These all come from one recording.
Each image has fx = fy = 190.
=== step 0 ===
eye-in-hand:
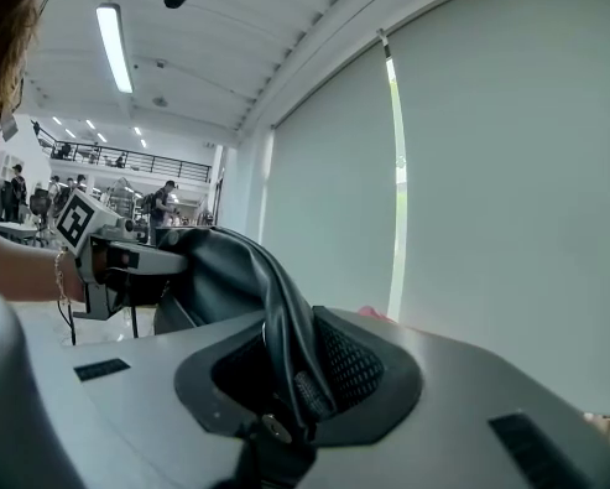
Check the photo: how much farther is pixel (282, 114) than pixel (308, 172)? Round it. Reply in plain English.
Pixel (282, 114) is farther from the camera than pixel (308, 172) by 0.4 m.
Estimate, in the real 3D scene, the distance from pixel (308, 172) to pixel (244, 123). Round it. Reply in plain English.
Between pixel (308, 172) and pixel (244, 123), the distance is 1.9 m.
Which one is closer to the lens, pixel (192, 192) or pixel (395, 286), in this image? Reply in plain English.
The nearer to the camera, of pixel (192, 192) and pixel (395, 286), is pixel (395, 286).
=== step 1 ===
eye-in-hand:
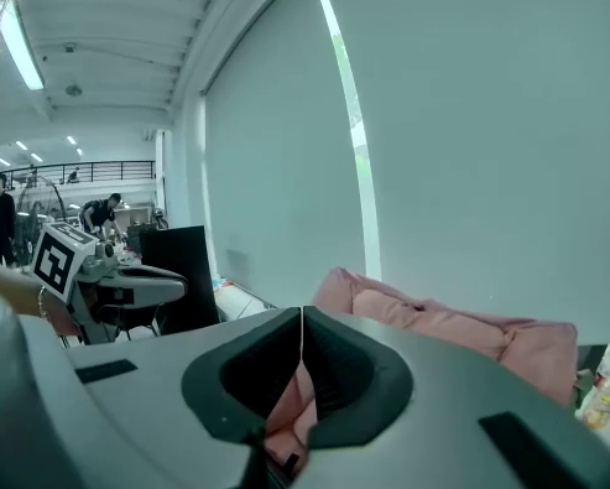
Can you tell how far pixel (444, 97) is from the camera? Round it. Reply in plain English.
The camera sees pixel (444, 97) at a depth of 0.4 m.
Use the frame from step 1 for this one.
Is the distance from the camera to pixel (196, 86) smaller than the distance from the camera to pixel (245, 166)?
No
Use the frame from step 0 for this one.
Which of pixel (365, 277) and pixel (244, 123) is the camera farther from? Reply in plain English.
Between pixel (365, 277) and pixel (244, 123), the object deeper in the scene is pixel (244, 123).
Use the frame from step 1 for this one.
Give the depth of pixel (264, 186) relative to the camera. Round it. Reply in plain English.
In camera coordinates, pixel (264, 186) has a depth of 1.0 m.
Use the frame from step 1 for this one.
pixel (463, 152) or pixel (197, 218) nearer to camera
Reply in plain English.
From the camera's viewpoint, the closer of pixel (463, 152) and pixel (197, 218) is pixel (463, 152).
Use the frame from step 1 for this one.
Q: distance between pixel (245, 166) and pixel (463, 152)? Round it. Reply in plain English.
The direct distance between pixel (245, 166) and pixel (463, 152) works out to 1.2 m.
